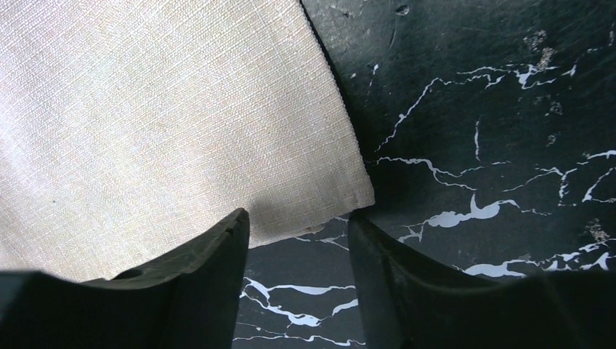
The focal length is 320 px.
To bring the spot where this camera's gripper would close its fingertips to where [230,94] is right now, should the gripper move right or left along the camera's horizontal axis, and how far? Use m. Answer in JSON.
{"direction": "left", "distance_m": 0.028}

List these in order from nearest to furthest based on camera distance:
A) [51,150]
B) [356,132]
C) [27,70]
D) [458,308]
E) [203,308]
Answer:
[458,308] < [203,308] < [356,132] < [27,70] < [51,150]

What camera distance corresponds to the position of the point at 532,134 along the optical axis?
0.114m

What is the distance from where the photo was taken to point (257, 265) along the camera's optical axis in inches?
7.25

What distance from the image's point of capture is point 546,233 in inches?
5.11

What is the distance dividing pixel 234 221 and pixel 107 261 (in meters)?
0.124

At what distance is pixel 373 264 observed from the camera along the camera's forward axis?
89 mm

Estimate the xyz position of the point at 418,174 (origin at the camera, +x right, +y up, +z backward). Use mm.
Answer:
(49, 1, -132)

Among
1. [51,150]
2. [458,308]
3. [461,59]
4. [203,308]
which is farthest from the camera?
[51,150]

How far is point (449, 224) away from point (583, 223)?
0.050 m

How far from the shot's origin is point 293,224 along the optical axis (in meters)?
0.157

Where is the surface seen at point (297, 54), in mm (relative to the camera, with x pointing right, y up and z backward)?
(-2, 47, -119)

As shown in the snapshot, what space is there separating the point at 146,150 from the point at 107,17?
60mm

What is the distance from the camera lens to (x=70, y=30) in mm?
136

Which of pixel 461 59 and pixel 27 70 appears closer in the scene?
pixel 461 59

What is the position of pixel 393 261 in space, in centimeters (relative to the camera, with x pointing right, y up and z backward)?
(2.4, -2.2, -8.4)

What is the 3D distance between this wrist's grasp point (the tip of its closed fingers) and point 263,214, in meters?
0.019

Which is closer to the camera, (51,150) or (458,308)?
(458,308)

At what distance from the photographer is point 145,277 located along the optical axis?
0.070m

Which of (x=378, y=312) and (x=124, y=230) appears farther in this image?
(x=124, y=230)

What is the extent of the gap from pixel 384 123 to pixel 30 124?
0.182 meters

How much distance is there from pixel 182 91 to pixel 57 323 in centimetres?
11.9

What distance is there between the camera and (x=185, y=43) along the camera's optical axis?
0.418 feet

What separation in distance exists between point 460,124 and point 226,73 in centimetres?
9.5

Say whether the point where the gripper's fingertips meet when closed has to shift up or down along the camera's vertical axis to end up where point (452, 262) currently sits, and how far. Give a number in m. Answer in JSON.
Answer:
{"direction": "down", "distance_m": 0.023}

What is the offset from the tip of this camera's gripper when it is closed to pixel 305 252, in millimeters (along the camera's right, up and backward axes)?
(4, -23, -21)

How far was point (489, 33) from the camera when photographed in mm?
103
